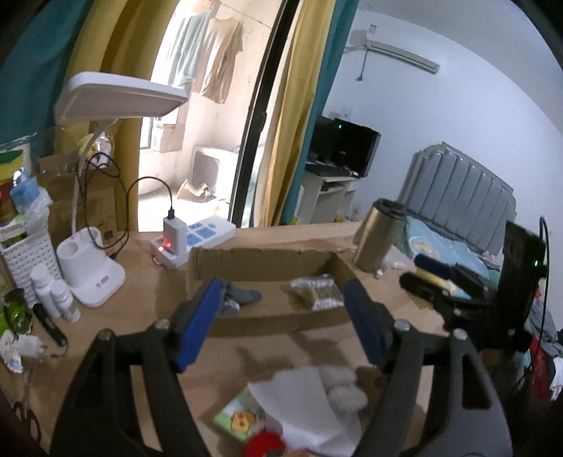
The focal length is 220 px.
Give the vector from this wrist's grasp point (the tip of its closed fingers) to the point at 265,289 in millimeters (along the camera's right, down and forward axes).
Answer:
(-26, 73, 232)

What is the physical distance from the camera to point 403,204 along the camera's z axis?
1945 mm

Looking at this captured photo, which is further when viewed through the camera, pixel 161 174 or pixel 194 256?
pixel 161 174

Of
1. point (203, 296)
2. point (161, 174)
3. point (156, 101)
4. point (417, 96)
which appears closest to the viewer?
point (203, 296)

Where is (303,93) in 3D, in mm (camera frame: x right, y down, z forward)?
(110, -631, 876)

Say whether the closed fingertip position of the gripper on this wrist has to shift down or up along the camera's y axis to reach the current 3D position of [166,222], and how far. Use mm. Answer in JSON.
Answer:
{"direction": "up", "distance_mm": 42}

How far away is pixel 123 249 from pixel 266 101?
1098mm

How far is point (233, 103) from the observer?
1475mm

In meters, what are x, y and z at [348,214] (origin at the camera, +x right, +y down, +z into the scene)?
(0.751, -0.131, 2.283)

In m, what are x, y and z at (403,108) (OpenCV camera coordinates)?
(1.224, -1.178, 1.657)

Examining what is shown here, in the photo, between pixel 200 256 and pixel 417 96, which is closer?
pixel 200 256

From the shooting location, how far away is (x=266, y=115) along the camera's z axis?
114.9 centimetres

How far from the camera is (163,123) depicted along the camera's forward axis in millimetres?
1853

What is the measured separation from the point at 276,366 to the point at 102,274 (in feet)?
1.002

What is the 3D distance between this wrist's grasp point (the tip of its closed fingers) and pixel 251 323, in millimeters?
143

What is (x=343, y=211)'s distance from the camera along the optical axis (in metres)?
2.029

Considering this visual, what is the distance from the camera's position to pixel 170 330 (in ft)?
0.227

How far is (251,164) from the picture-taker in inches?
50.51

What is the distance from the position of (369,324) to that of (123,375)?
4.06 inches

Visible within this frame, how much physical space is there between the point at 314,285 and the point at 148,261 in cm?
30.2

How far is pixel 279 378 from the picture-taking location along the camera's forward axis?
0.655 ft

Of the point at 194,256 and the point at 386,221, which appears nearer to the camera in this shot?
the point at 194,256

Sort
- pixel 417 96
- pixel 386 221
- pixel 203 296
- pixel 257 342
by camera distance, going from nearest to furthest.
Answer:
pixel 203 296 < pixel 257 342 < pixel 386 221 < pixel 417 96

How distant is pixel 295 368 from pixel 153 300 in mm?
230

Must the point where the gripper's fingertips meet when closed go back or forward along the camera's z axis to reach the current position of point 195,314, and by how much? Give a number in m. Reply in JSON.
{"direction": "back", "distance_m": 0.049}

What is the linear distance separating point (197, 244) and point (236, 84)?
1504mm

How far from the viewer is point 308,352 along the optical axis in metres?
0.271
